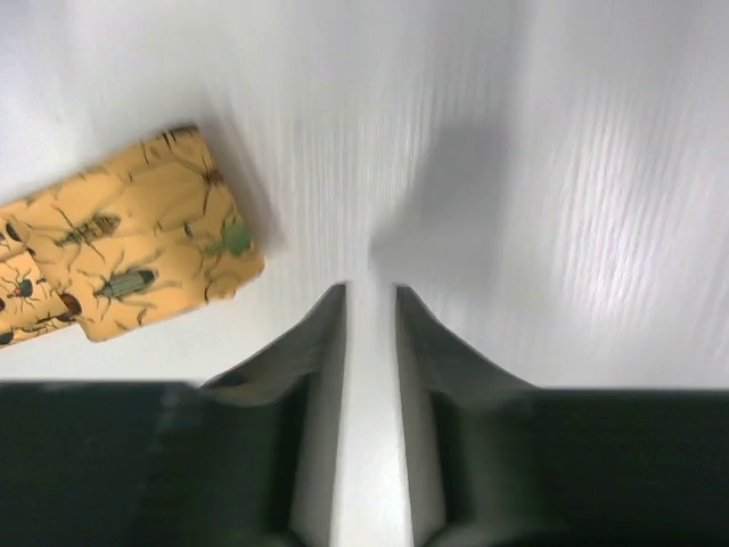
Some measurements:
<question>Give me the range from the camera to the point at column 21, row 352.</question>
<answer>25.3 cm.</answer>
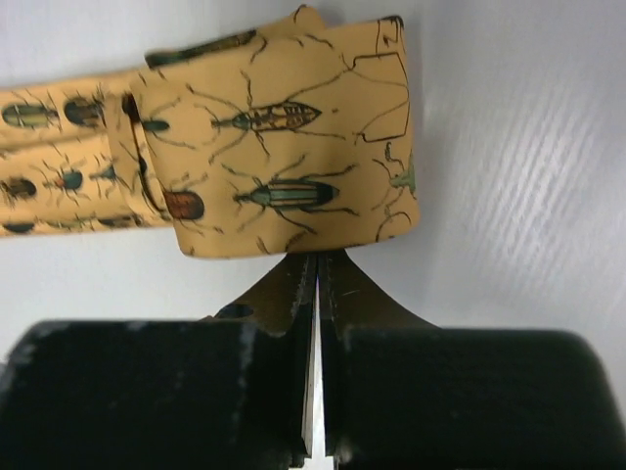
<question>Give me the range from the camera to the point at column 488, row 280.</question>
<answer>14.3 cm.</answer>
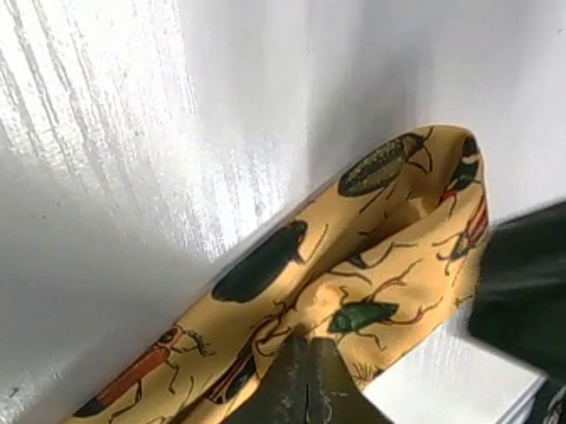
<question>Give me the range from the camera to the point at column 164, row 108.</question>
<answer>10.4 cm.</answer>
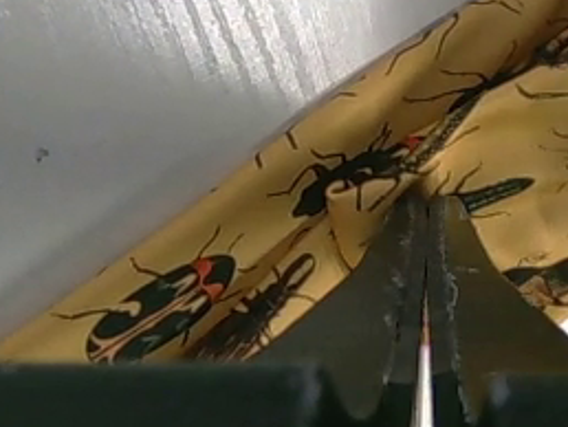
<question>Give me the range from the camera to the point at column 364, row 340.</question>
<answer>8.8 cm.</answer>
